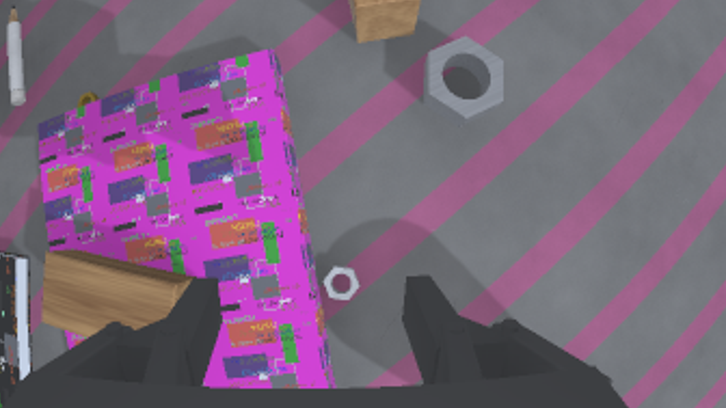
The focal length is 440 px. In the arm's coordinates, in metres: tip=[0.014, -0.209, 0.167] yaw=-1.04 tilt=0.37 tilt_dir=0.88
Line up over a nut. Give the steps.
Nut: pixel (342, 294)
Going straight down, the gripper lands at: (334, 271)
Offset right in the picture ≈ 0.005 m
Offset up in the picture ≈ -0.012 m
Picture right, in the arm's axes = (cos(yaw), sin(yaw)) = (cos(-1.04), sin(-1.04)) = (0.506, -0.862)
Picture up, in the arm's axes = (-sin(yaw), cos(yaw)) = (0.862, 0.506)
Move = offset right · picture right + offset up · picture up = 0.005 · (0.506, -0.862) + (-0.012) · (0.862, 0.506) = (-0.008, -0.010) m
New position = tip + move = (0.014, -0.209) + (-0.008, -0.010) = (0.006, -0.219) m
Length of the move = √((-0.008)² + (-0.010)²) = 0.013 m
Lined up before moving (within 0.02 m)? 0.013 < 0.02, so yes
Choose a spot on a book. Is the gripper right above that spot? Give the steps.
Book: pixel (199, 208)
Going straight down, the gripper lands at: (334, 271)
Offset right in the picture ≈ -0.066 m
Offset up in the picture ≈ 0.033 m
Picture right, in the arm's axes = (cos(yaw), sin(yaw)) = (cos(-1.04), sin(-1.04)) = (0.506, -0.862)
Picture up, in the arm's axes = (-sin(yaw), cos(yaw)) = (0.862, 0.506)
Move = offset right · picture right + offset up · picture up = -0.066 · (0.506, -0.862) + 0.033 · (0.862, 0.506) = (-0.005, 0.074) m
New position = tip + move = (0.014, -0.209) + (-0.005, 0.074) = (0.009, -0.135) m
Length of the move = √((-0.005)² + 0.074²) = 0.074 m
Lined up (within 0.02 m)? 0.074 ≥ 0.02, so no
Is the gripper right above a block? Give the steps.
Block: pixel (104, 292)
Going straight down, the gripper lands at: (334, 271)
Offset right in the picture ≈ -0.108 m
Offset up in the picture ≈ -0.008 m
Picture right, in the arm's axes = (cos(yaw), sin(yaw)) = (cos(-1.04), sin(-1.04)) = (0.506, -0.862)
Picture up, in the arm's axes = (-sin(yaw), cos(yaw)) = (0.862, 0.506)
Move = offset right · picture right + offset up · picture up = -0.108 · (0.506, -0.862) + (-0.008) · (0.862, 0.506) = (-0.062, 0.089) m
New position = tip + move = (0.014, -0.209) + (-0.062, 0.089) = (-0.048, -0.120) m
Length of the move = √((-0.062)² + 0.089²) = 0.108 m
Lined up (within 0.02 m)? 0.108 ≥ 0.02, so no
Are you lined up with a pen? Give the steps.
Pen: pixel (16, 59)
Going straight down, the gripper lands at: (334, 271)
Offset right in the picture ≈ -0.223 m
Offset up in the picture ≈ 0.146 m
Picture right, in the arm's axes = (cos(yaw), sin(yaw)) = (cos(-1.04), sin(-1.04)) = (0.506, -0.862)
Picture up, in the arm's axes = (-sin(yaw), cos(yaw)) = (0.862, 0.506)
Move = offset right · picture right + offset up · picture up = -0.223 · (0.506, -0.862) + 0.146 · (0.862, 0.506) = (0.013, 0.266) m
New position = tip + move = (0.014, -0.209) + (0.013, 0.266) = (0.027, 0.057) m
Length of the move = √(0.013² + 0.266²) = 0.266 m
Lined up (within 0.02 m)? 0.266 ≥ 0.02, so no
